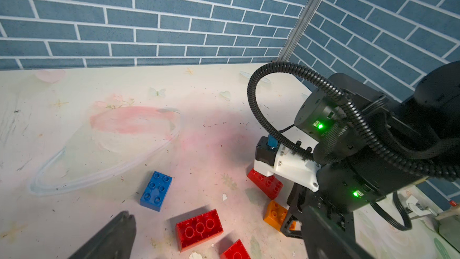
the black ribbed hose at column 422, row 168 lateral offset from jaws: Right: 0.16m.
TCP to the black ribbed hose at column 422, row 168 along tool axis: 0.05m.
end effector to the orange brick axial: 0.14m.
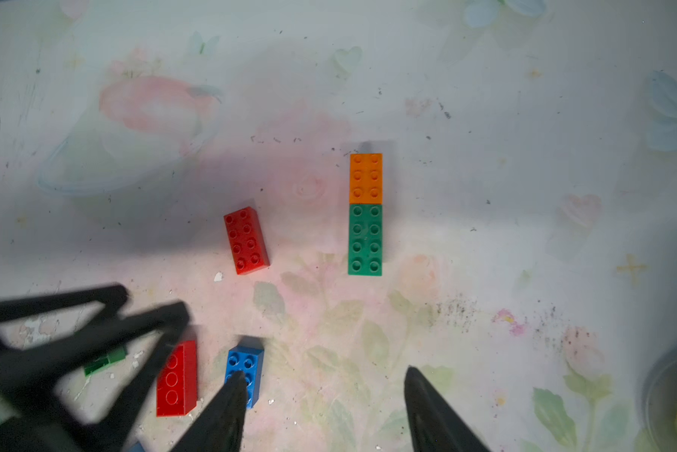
the small green lego brick at column 366, row 214 lateral offset from jaws: Right: 0.04m.
TCP to the small green lego brick at column 366, row 214 along tool axis: 0.17m.
end effector to the blue brick at column 244, row 357 axial: 0.12m.
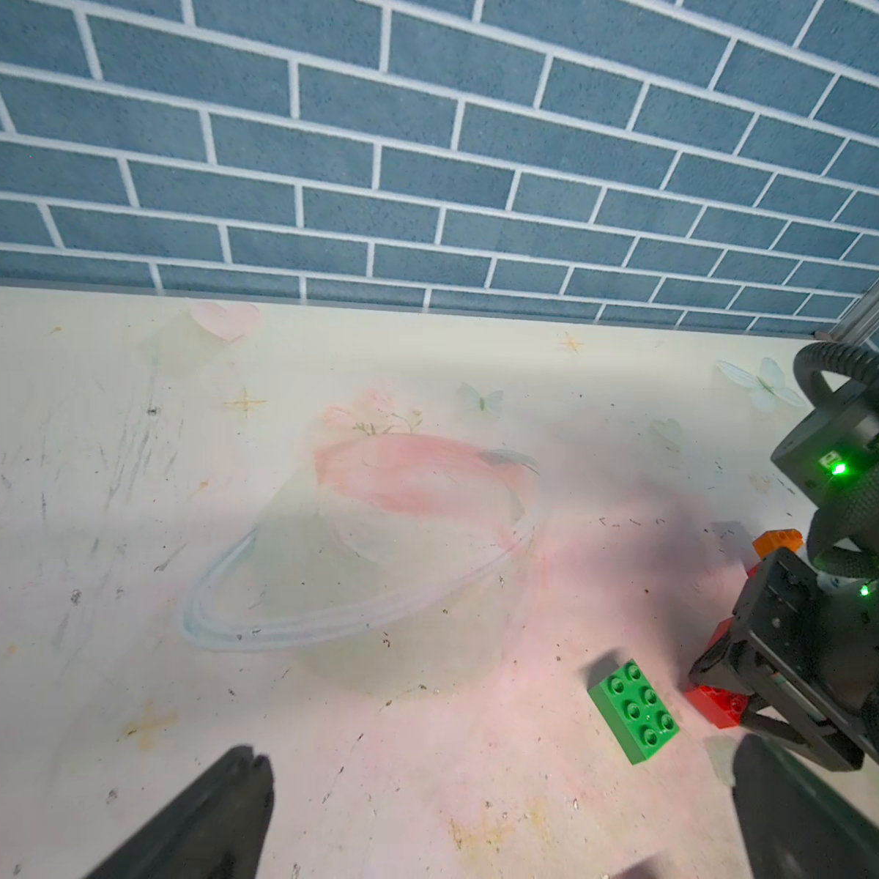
the small green lego brick lateral offset from jaws: Right: 0.09m.
TCP to the small green lego brick along tool axis: 0.14m.
